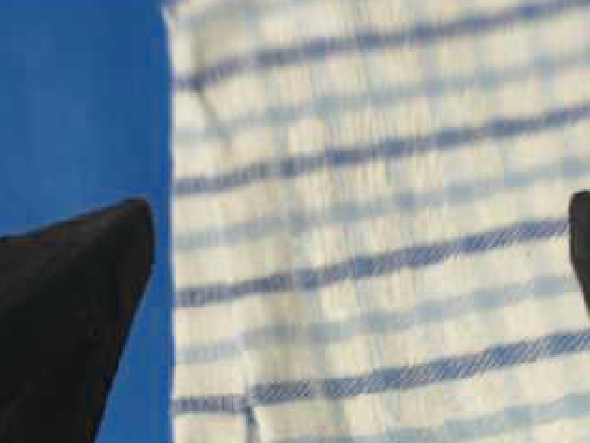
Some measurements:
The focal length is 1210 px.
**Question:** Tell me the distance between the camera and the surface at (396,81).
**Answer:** roughly 28.5cm

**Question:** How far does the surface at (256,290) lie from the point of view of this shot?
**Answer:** roughly 27.6cm

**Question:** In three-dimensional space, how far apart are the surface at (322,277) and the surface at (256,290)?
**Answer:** roughly 1.5cm

